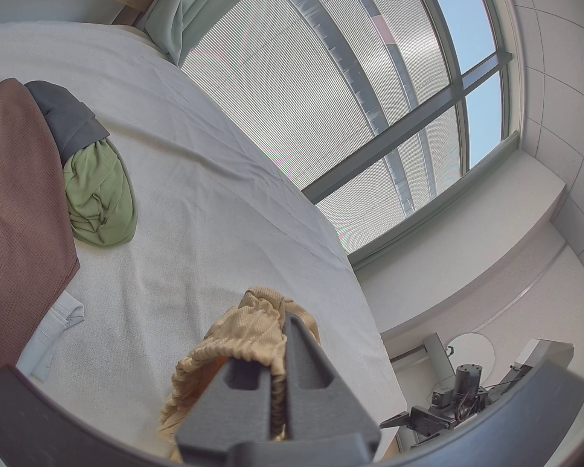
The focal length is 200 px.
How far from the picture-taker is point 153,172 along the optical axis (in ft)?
0.928

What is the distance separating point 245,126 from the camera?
1053 mm

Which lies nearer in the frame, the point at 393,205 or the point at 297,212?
the point at 297,212

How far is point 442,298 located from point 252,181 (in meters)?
1.969

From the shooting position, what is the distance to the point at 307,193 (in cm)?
155.0

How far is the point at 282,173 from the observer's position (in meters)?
1.171

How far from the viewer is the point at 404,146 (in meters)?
1.344

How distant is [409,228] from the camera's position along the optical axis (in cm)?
190.9

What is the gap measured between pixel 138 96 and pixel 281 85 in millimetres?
853

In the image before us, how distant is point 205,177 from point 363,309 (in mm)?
1013

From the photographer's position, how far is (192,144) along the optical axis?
435 mm

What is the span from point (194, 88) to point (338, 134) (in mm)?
977

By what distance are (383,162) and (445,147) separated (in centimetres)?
73.6

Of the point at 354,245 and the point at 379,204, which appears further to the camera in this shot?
the point at 354,245

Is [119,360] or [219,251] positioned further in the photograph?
[219,251]

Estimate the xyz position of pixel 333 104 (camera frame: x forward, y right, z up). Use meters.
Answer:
(1.080, 0.279, 0.814)

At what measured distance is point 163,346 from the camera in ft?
0.577

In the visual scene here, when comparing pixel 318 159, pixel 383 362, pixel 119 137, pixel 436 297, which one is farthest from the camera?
pixel 436 297

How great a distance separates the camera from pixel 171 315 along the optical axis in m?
0.206

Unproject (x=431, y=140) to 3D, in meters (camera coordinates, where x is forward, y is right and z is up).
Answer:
(1.359, 1.216, 0.755)

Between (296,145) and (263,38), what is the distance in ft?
2.270

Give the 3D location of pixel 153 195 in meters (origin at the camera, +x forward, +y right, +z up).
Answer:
(0.264, -0.223, 0.057)

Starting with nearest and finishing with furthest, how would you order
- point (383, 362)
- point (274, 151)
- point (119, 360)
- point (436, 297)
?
point (119, 360)
point (383, 362)
point (274, 151)
point (436, 297)
